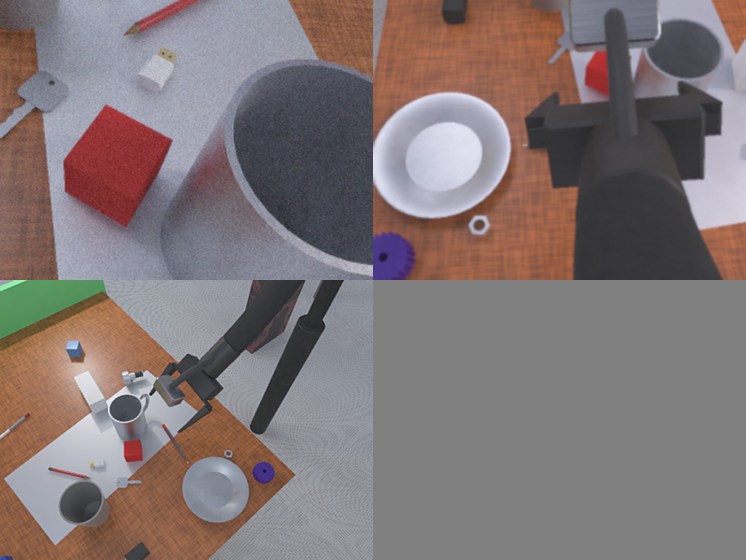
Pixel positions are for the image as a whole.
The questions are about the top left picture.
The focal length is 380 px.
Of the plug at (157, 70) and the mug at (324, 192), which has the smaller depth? Closer: the mug
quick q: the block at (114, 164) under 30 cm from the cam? Yes
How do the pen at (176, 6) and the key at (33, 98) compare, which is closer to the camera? The key, I think.
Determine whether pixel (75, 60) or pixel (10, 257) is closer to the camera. Pixel (10, 257) is in front.
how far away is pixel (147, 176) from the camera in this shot I'd say 18.0 cm.
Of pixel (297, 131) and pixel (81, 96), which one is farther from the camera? Pixel (81, 96) is further.
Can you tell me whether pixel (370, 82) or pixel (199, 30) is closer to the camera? It looks like pixel (370, 82) is nearer.
